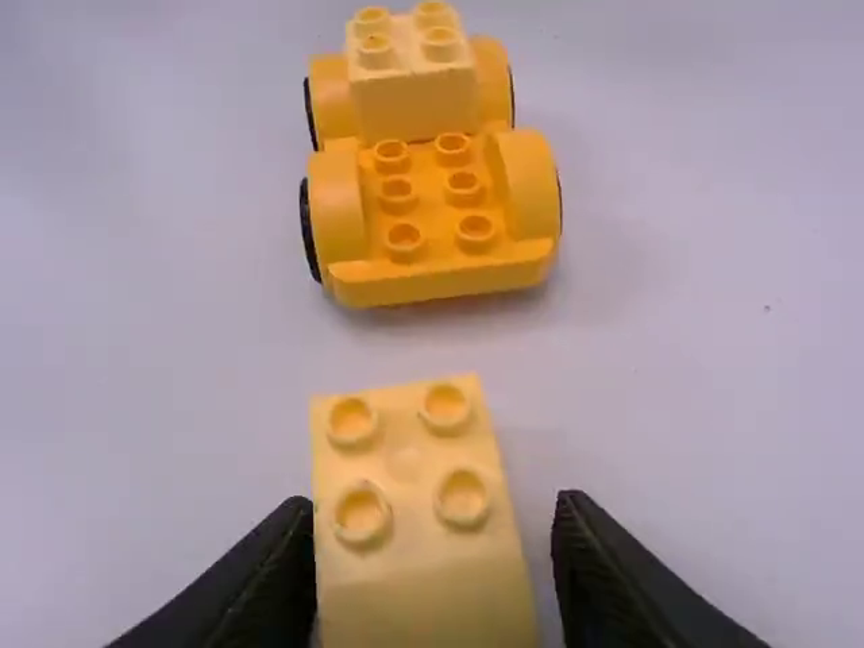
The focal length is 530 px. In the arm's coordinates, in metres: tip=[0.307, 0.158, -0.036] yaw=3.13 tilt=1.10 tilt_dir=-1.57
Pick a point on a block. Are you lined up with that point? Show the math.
Block: at (421, 567)
Going straight down, the gripper lands at: (437, 524)
Offset right in the image ≈ -0.003 m
Offset up in the image ≈ -0.011 m
Image right, in the arm's axes = (cos(yaw), sin(yaw)) = (cos(3.13), sin(3.13)) = (-1.000, 0.012)
Image up, in the arm's axes = (-sin(yaw), cos(yaw)) = (-0.012, -1.000)
Move = offset right × image right + offset up × image up = -0.003 × (-1.000, 0.012) + (-0.011) × (-0.012, -1.000) = (0.003, 0.011) m
Goal = tip + move = (0.307, 0.158) + (0.003, 0.011) = (0.310, 0.169) m
Distance to move = √(0.003² + 0.011²) = 0.011 m
Lined up (within 0.02 m)? 0.011 < 0.02, so yes
